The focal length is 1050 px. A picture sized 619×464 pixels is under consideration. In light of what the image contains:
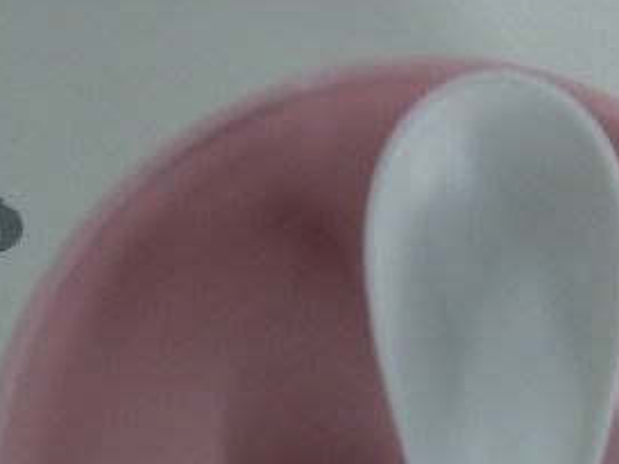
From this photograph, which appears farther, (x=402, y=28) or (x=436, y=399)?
(x=402, y=28)

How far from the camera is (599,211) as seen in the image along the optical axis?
0.157 m

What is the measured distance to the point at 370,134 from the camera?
19.4 cm

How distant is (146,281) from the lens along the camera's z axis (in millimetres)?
198

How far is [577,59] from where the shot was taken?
265 mm

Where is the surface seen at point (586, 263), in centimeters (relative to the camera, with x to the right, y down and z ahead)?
(4.2, 0.5, 15.6)

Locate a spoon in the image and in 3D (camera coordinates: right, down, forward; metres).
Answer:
[502, 311], at (0.029, 0.012, 0.156)

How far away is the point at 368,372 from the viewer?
22.3 centimetres

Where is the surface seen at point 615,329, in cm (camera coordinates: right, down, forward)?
(4.6, 1.5, 15.5)

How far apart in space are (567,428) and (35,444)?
90 mm

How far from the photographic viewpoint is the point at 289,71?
26.6 centimetres

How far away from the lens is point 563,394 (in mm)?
153

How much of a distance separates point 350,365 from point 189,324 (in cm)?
3.7

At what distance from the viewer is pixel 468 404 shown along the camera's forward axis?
154mm

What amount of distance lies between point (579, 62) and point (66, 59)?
128mm

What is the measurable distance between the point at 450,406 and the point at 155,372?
0.231 ft

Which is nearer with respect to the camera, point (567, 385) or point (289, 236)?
point (567, 385)

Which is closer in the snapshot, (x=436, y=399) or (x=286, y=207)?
(x=436, y=399)
